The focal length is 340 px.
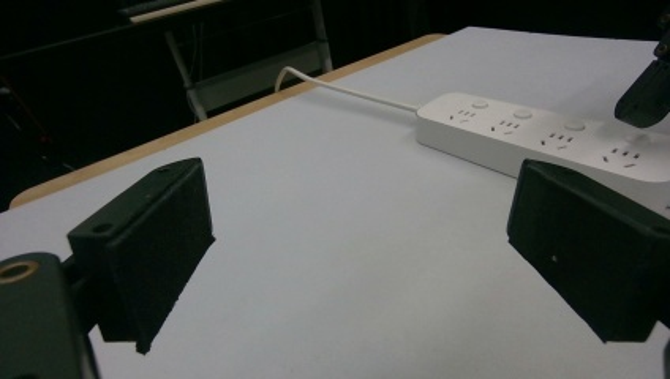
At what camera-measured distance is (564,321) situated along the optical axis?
0.181 m

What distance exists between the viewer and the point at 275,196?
0.321m

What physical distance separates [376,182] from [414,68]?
1.009ft

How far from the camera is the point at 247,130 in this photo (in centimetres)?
45.8

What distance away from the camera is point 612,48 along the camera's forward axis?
48.0 centimetres

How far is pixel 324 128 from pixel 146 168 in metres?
0.223

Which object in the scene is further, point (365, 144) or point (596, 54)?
point (596, 54)

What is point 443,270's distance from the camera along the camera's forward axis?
0.221 meters

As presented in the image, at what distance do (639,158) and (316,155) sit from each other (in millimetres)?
266

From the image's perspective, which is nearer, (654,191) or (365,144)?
(654,191)

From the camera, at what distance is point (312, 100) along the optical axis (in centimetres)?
50.6

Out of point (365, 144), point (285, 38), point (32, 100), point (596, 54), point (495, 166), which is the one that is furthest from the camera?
point (285, 38)

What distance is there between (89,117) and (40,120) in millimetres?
178

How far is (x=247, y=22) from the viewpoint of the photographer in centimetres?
171.1

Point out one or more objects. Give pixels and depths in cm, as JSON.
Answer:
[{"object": "power strip", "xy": [544, 142], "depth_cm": 26.4}]

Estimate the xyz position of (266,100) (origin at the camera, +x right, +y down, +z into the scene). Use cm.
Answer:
(-10.7, -14.1, 54.4)

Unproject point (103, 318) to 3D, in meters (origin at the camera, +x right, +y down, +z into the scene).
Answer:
(-0.045, 0.025, 0.066)

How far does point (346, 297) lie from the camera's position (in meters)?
0.217
